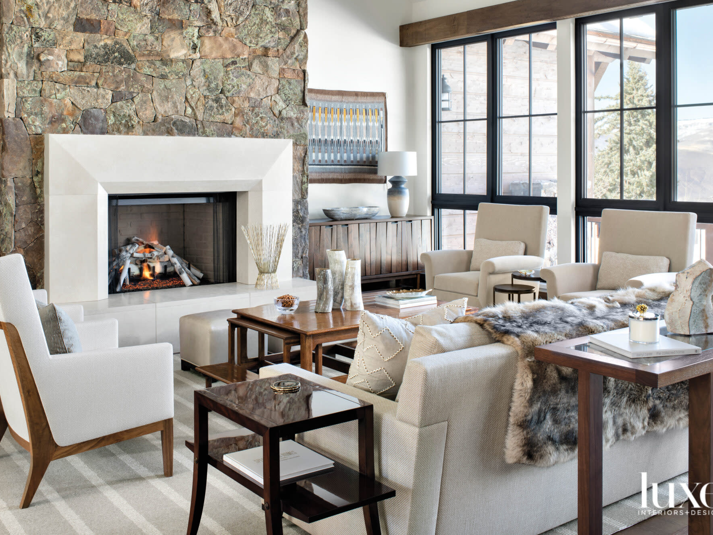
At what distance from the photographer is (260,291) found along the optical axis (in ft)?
18.1

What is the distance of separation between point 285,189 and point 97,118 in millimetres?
1593

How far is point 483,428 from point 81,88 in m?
3.99

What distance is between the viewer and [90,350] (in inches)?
122

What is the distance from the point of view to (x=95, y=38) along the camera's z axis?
16.3 ft

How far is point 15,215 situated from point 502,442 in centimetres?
383

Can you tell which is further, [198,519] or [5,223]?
[5,223]

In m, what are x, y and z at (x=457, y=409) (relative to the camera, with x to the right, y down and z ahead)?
(0.29, 0.41, 2.08)

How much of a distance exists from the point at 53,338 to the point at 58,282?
7.65 ft

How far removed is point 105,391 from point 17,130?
2.73m

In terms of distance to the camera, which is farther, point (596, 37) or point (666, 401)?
point (596, 37)

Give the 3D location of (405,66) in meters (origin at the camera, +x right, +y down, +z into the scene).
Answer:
(0.53, -2.18, 7.76)

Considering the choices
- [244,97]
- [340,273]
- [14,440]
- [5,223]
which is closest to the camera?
[14,440]

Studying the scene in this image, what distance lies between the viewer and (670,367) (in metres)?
1.90

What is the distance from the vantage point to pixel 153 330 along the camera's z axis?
5043mm

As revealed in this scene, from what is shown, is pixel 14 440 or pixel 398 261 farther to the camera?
pixel 398 261

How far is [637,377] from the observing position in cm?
189

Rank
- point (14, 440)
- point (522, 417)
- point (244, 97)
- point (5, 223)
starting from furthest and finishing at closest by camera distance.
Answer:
point (244, 97) > point (5, 223) > point (14, 440) > point (522, 417)

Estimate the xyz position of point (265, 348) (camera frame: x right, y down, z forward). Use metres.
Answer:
(-0.58, 0.52, 4.55)

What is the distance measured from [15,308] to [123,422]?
0.61 metres

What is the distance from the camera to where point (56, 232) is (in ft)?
15.9

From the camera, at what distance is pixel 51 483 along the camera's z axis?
284cm

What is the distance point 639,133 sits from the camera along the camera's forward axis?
599 centimetres
